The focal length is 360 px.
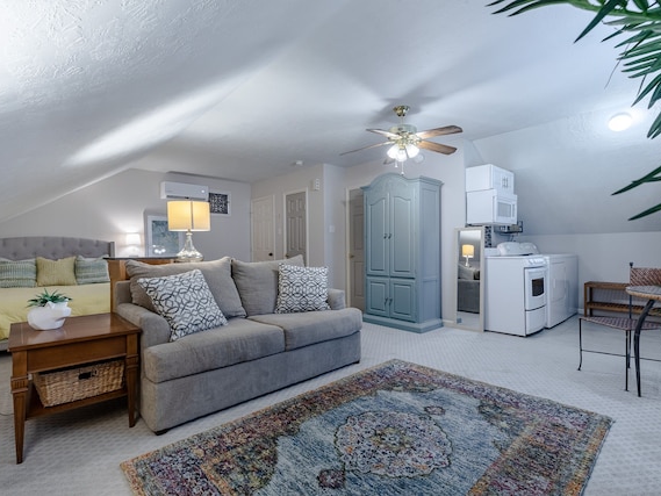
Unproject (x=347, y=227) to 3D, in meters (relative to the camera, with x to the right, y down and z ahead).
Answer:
(0.27, -0.32, 5.60)

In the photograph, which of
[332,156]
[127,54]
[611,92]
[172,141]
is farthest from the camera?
[332,156]

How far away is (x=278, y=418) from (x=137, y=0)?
2.08 metres

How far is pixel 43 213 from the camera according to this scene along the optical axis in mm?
4930

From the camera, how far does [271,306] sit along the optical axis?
124 inches

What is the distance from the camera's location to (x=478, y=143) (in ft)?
15.0

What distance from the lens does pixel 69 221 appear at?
511cm

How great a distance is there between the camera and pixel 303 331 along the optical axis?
2.70m

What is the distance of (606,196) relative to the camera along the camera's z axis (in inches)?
174

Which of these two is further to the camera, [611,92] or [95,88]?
[611,92]

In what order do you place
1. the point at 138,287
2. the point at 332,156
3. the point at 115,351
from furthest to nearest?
the point at 332,156
the point at 138,287
the point at 115,351

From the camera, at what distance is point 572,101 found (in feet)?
11.0

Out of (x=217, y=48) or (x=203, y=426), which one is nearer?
(x=217, y=48)

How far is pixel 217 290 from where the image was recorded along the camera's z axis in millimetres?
2859

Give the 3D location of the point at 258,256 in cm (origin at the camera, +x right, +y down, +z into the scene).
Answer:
(-137, 16, 692)

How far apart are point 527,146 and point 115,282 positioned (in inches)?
175

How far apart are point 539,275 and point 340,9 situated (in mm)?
3649

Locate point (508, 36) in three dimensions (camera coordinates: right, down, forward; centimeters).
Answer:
(110, -131, 224)

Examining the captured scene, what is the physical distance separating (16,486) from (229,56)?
89.2 inches

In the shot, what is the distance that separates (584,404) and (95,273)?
5.30m

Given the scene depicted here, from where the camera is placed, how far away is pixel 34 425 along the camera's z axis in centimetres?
216

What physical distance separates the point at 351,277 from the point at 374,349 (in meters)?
2.04

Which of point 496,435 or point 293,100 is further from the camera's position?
point 293,100
